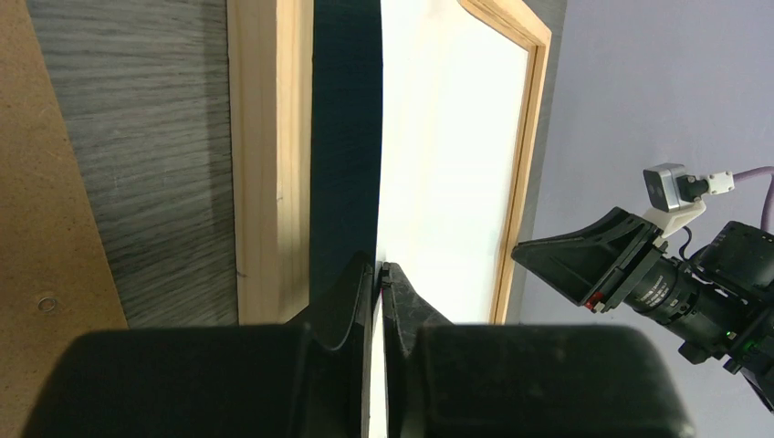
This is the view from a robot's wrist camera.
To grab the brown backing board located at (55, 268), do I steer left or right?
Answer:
Left
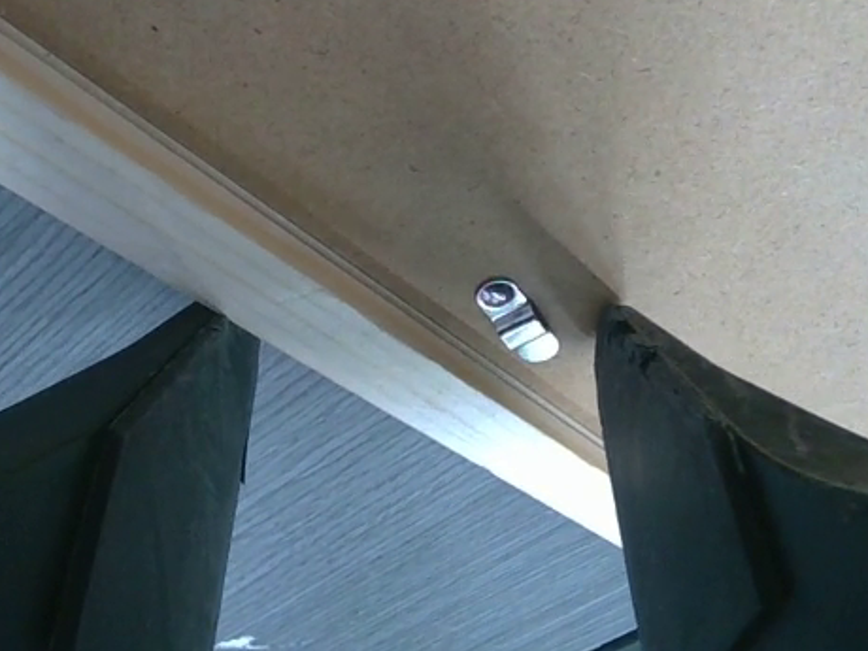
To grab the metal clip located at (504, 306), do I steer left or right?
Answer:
Right
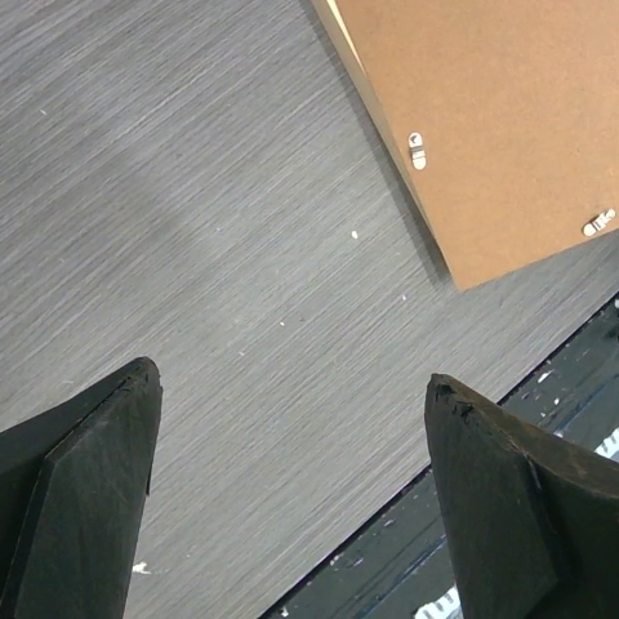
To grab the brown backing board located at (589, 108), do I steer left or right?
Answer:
Right
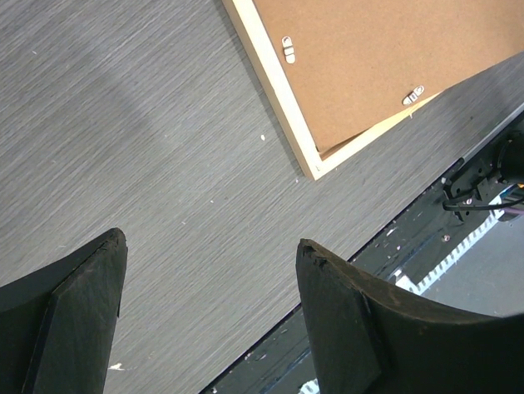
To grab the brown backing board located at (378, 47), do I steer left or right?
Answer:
Right
